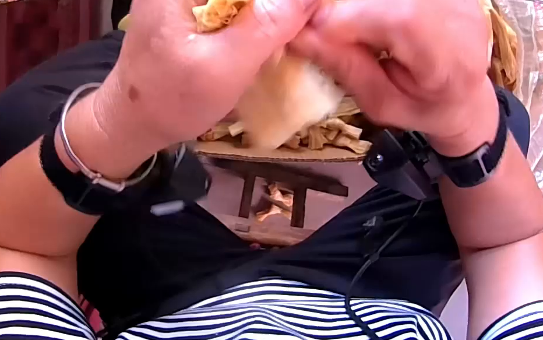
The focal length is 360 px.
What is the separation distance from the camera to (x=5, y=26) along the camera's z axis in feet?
1.04

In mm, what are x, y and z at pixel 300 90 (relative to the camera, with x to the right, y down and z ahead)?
(13, -33, 150)

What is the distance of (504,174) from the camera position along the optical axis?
0.754 feet

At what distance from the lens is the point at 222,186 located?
738 mm

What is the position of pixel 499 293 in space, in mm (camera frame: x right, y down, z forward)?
(190, 111, 243)

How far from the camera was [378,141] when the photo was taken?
0.804ft

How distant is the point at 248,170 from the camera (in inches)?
28.46

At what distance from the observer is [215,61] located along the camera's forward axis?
0.12 metres

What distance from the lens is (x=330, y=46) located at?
0.14 metres

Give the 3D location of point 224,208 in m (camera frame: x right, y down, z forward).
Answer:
(-0.096, 0.081, 0.735)

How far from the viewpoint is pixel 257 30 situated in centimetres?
12.4

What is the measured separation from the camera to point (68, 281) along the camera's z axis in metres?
0.27
